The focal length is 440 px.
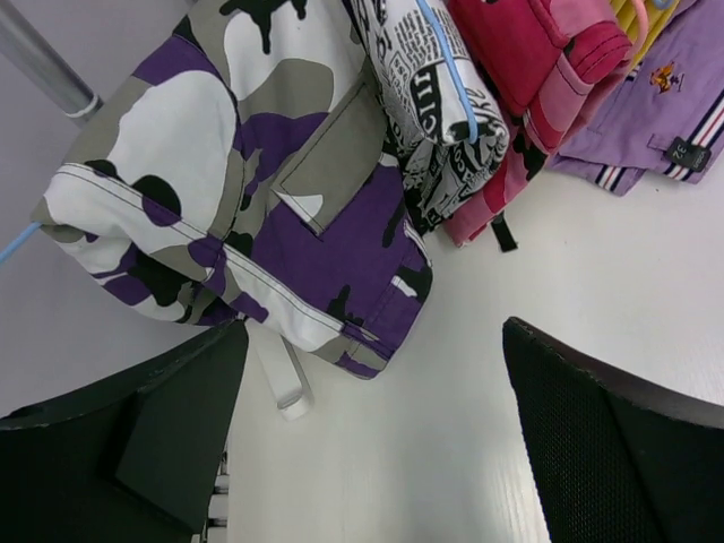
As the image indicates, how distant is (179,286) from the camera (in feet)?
1.068

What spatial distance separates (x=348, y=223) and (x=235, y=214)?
9.8 cm

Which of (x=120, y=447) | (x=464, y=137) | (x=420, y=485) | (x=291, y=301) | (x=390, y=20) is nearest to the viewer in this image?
(x=120, y=447)

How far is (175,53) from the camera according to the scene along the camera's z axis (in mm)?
263

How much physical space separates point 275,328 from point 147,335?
0.189m

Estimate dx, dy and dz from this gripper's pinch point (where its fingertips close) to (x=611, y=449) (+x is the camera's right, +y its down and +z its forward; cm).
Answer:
(4.3, 1.3, -6.9)

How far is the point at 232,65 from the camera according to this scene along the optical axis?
0.280 metres

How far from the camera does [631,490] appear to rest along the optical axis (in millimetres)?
73

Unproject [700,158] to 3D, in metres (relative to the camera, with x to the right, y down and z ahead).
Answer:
(0.292, -0.099, 0.382)

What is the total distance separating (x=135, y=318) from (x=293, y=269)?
20.7cm

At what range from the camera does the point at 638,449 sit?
0.234 feet

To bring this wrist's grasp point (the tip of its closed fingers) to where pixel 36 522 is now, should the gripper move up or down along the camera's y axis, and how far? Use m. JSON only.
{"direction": "down", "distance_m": 0.017}

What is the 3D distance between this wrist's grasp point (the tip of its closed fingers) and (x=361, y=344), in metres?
0.223

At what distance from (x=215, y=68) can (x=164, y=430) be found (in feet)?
0.802

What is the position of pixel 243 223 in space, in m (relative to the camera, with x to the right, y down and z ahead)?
(-0.081, -0.032, 0.289)

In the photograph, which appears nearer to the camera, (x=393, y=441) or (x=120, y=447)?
(x=120, y=447)

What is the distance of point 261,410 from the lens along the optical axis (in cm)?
44.2

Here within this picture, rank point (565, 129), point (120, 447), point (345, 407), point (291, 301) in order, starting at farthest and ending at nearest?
point (345, 407), point (291, 301), point (565, 129), point (120, 447)

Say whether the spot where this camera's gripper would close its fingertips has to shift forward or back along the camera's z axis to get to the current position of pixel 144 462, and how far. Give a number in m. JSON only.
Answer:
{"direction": "back", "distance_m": 0.063}

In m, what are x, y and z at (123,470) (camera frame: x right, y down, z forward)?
(-0.045, 0.036, 0.080)

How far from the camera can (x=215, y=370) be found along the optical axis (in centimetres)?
12.3

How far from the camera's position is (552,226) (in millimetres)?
433

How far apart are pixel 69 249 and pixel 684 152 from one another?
477 mm

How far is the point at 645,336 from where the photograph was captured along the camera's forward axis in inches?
15.05

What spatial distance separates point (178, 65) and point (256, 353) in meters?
0.286

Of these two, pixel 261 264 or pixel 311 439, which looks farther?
pixel 311 439
